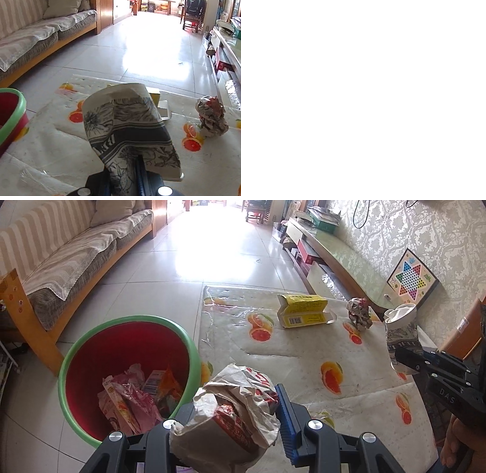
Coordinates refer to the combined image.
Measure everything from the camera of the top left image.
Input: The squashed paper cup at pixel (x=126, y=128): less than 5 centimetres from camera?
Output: Nope.
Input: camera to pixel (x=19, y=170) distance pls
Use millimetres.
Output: 239 millimetres.
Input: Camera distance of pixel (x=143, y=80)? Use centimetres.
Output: 130.3 centimetres.
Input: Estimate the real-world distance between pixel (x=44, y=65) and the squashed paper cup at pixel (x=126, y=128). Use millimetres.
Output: 1682 millimetres.
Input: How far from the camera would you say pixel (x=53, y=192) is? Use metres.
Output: 0.214 metres.
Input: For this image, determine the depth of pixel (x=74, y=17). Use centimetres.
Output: 165.6 centimetres.
